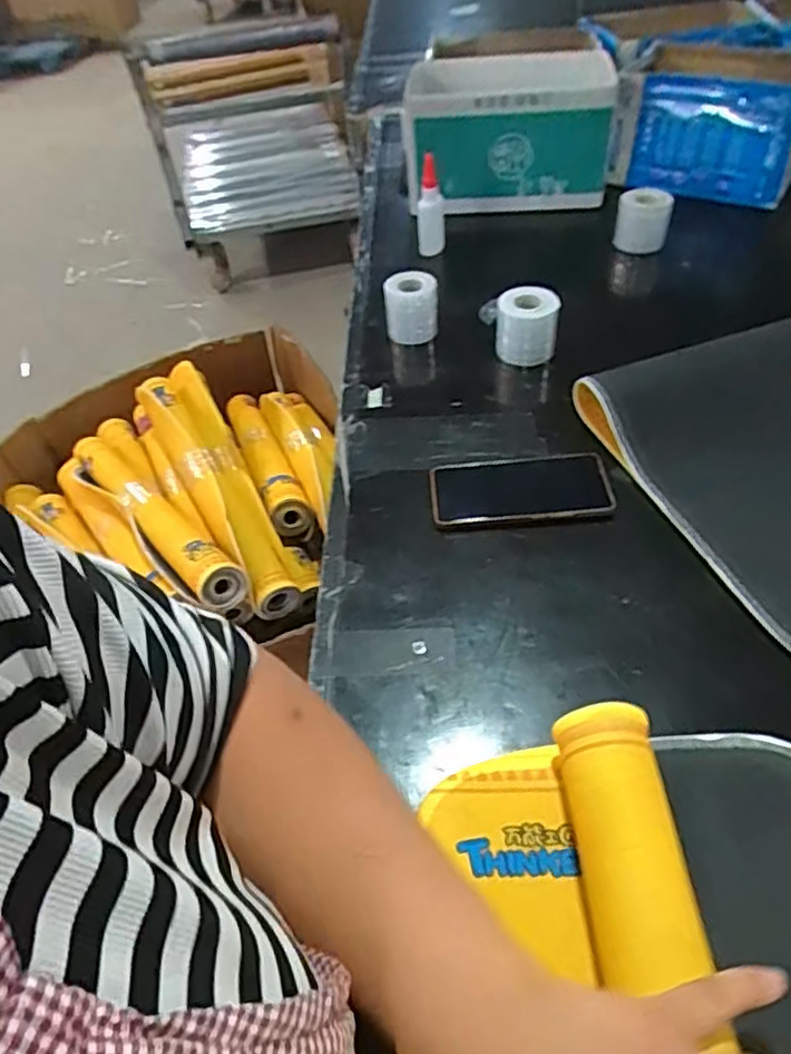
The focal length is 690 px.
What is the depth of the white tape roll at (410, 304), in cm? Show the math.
Edge pixels: (410, 270), (410, 347)
Real size across the line of sight: about 9.3 cm
Size in the image = 347 - 270 = 77 px
Distance from the camera = focal length * real size / size in the image = 690 * 9.3 / 77 = 83.3 cm
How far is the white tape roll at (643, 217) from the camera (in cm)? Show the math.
Edge pixels: (643, 187), (643, 256)
Real size across the line of sight: about 9.5 cm
Size in the image = 256 - 187 = 69 px
Distance from the camera = focal length * real size / size in the image = 690 * 9.5 / 69 = 95.0 cm
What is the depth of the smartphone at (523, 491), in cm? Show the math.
Edge pixels: (431, 500), (610, 485)
Real size across the line of sight: about 17.4 cm
Size in the image = sqrt((610 - 431)^2 + (500 - 485)^2) = 180 px
Distance from the camera = focal length * real size / size in the image = 690 * 17.4 / 180 = 66.7 cm
